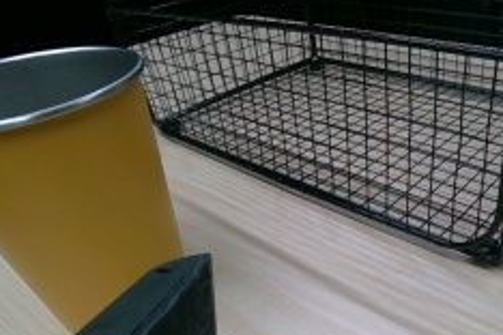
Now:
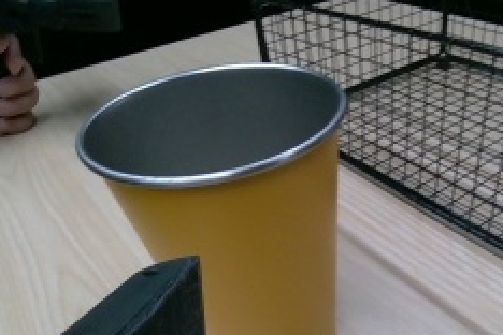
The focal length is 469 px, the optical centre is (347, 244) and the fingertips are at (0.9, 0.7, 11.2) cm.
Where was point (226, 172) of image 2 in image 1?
[22, 117]
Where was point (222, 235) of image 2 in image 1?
[39, 192]
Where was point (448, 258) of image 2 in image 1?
[303, 224]
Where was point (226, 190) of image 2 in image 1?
[26, 136]
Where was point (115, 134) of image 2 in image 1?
out of view
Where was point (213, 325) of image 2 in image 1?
[59, 294]
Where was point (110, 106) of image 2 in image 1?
out of view
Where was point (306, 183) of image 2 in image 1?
[115, 134]
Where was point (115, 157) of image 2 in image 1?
out of view
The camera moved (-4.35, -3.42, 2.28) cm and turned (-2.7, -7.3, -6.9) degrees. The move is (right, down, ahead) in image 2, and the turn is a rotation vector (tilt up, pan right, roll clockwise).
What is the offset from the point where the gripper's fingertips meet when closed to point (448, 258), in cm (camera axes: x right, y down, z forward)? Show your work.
Same point in image 1: (303, 224)
Lens distortion: small
Without the rotation = (303, 224) rotated by (2.7, 7.3, 6.9) degrees = (367, 200)
Parallax in x = 367 - 448 = -81 px
Pixels from centre = 367 - 347 = 20 px
Depth = (focal length × move right - pixels from centre × move ahead) / parallax = (469 × (-4.35) - 20 × 2.28) / (-81) = (-2040.15 - 45.6) / (-81) = -2085.75 / (-81) = 25.8 cm
Right of the camera = (x - centre x) × depth / focal length = (448 - 347) × 25.8 / 469 = 5.6 cm
Down from the camera = (y - centre y) × depth / focal length = (258 - 244) × 25.8 / 469 = 0.8 cm
From the fingertips = (right, down, depth) - fingertips = (5.6, 0.8, 25.8) - (0.9, 0.7, 11.2) = (4.7, 0.1, 14.6) cm
If I closed now, would that point be between the fingertips? no
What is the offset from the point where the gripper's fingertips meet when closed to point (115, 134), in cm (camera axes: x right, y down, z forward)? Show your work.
Same point in image 1: out of view, so can't triangulate
Estimated depth ≈ 16.3 cm
Right of the camera = (x - centre x) × depth / focal length = (115 - 347) × 16.3 / 469 = -8.1 cm
Down from the camera = (y - centre y) × depth / focal length = (134 - 244) × 16.3 / 469 = -3.8 cm
From the fingertips = (right, down, depth) - fingertips = (-8.1, -3.8, 16.3) - (0.9, 0.7, 11.2) = (-9.0, -4.5, 5.1) cm
If I closed now, would that point be between the fingertips? no
